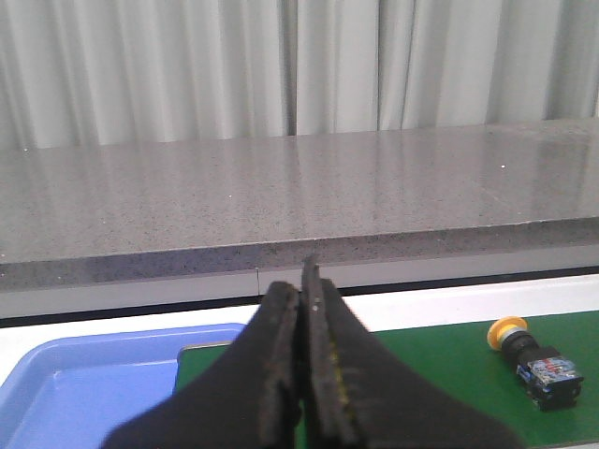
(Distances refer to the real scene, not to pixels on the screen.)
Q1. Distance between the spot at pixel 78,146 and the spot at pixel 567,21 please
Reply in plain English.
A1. Roughly 1.223m.

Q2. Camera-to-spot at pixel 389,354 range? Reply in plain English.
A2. Around 0.082m.

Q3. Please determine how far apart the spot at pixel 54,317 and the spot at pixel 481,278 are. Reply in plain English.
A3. Best guess: 0.596m.

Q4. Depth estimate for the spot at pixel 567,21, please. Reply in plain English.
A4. It's about 1.113m away.

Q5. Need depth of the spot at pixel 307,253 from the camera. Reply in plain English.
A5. About 0.615m from the camera.

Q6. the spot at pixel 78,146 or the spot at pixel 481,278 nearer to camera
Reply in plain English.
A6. Looks like the spot at pixel 481,278.

